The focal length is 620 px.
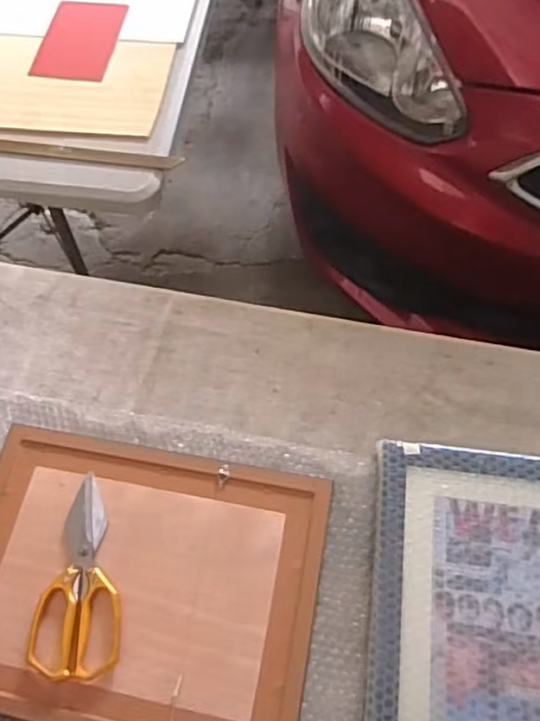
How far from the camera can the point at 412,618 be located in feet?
2.15

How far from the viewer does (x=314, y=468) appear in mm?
751

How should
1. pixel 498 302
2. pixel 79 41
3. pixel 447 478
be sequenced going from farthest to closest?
1. pixel 498 302
2. pixel 79 41
3. pixel 447 478

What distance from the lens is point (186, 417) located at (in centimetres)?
79.1

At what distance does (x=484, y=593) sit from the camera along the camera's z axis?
0.67m

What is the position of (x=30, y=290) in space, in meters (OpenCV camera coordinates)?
(-0.355, -0.102, 0.898)

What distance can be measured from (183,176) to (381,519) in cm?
162.1

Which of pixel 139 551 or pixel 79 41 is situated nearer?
pixel 139 551

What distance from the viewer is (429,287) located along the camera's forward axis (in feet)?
4.64

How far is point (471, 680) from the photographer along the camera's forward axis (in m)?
0.62

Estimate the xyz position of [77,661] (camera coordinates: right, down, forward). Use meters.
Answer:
(-0.206, 0.323, 0.622)

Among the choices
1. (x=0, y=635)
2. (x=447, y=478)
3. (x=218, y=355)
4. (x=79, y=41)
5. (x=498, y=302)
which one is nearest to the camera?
(x=0, y=635)

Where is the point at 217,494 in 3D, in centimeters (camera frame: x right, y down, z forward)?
(-6.3, 16.0, 72.2)

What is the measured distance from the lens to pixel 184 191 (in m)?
2.04

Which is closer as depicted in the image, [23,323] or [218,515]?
[218,515]

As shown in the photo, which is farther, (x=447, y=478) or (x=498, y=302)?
(x=498, y=302)

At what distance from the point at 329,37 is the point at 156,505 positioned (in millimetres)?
926

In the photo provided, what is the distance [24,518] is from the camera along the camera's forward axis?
0.71 metres

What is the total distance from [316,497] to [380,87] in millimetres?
848

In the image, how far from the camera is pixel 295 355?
0.84 m

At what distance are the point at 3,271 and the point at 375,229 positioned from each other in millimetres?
804

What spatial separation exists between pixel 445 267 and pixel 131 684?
1059 mm

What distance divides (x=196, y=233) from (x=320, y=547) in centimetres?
142.0
